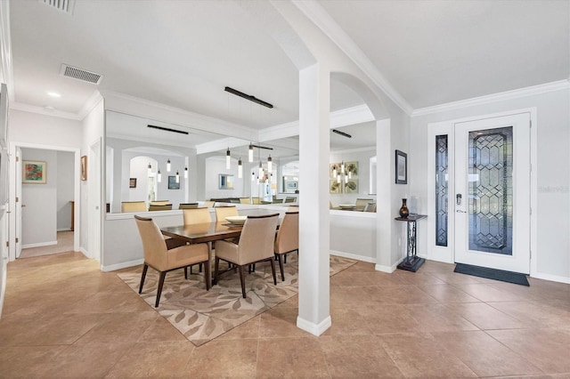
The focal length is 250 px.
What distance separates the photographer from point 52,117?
447 centimetres

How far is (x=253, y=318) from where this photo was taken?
230cm

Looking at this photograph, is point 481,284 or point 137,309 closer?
point 137,309

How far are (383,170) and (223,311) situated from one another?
109 inches

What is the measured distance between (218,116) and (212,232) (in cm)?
274

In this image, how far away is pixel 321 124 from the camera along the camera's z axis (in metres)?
2.07

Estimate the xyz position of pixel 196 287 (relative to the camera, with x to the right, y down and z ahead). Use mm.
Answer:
(-1072, 1190, 2994)

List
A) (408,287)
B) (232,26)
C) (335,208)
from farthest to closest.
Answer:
(335,208)
(408,287)
(232,26)

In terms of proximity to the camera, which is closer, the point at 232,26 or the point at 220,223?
the point at 232,26

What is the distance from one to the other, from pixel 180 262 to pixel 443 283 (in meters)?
3.23

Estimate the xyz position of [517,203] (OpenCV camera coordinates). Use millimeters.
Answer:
(3284, 195, 3504)

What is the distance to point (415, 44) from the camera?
241cm

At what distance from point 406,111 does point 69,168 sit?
8541mm

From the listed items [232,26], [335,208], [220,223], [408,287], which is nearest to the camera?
[232,26]

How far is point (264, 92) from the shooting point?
143 inches

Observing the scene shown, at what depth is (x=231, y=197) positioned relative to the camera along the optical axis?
594cm

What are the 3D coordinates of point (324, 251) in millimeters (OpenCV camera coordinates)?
(339, 529, 2115)

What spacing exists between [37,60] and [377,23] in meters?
3.60

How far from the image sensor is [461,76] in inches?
121

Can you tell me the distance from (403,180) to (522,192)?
1.53 m

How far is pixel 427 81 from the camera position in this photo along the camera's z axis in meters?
3.20

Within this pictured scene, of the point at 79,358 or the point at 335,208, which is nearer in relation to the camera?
the point at 79,358

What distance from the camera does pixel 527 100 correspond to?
11.3 feet
